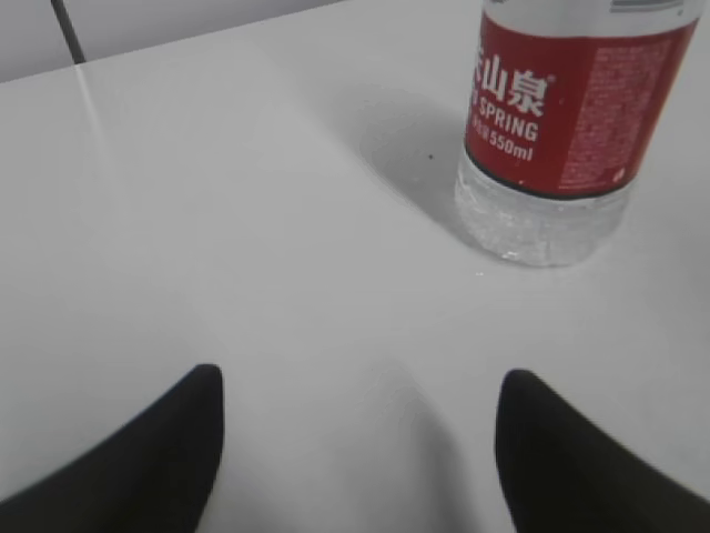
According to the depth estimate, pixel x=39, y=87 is 30 centimeters from the camera.
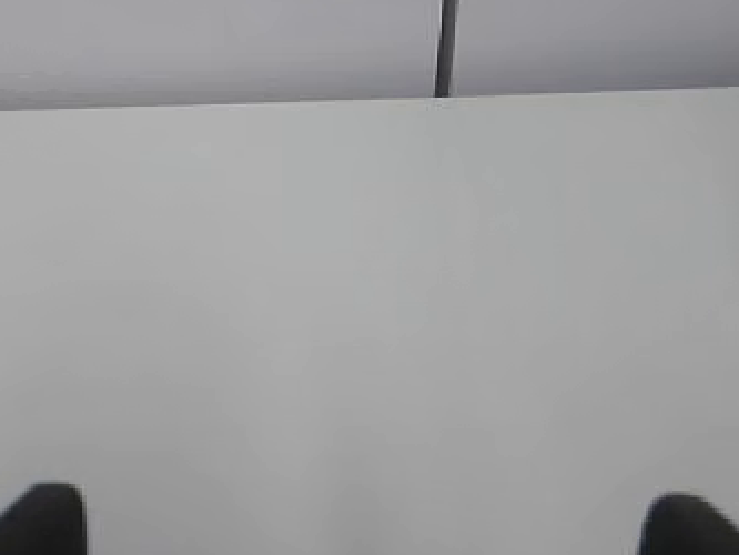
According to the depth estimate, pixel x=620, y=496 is 35 centimeters from the camera.
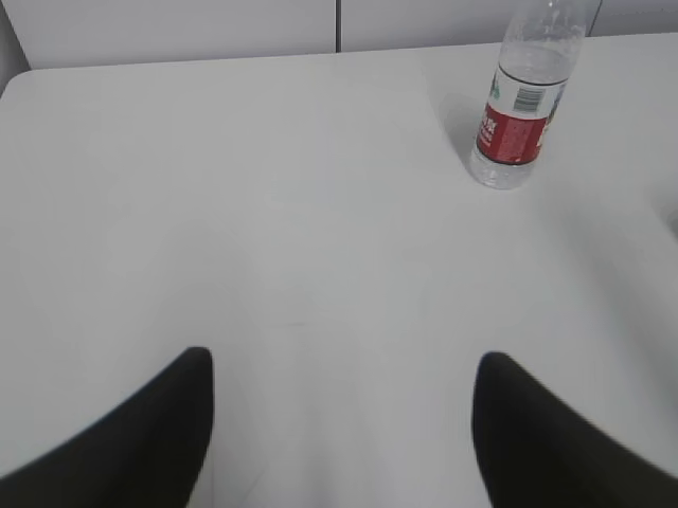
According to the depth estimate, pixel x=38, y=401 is 30 centimeters from the camera.
